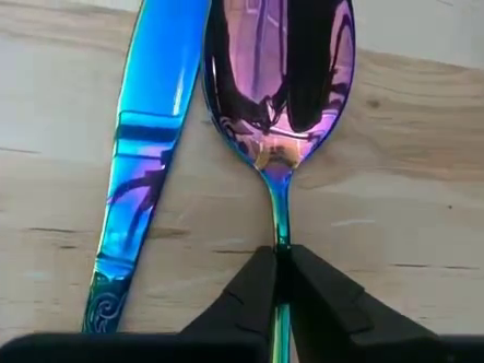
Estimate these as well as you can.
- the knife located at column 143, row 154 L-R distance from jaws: 38 millimeters to the left.
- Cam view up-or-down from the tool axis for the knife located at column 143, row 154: Up.
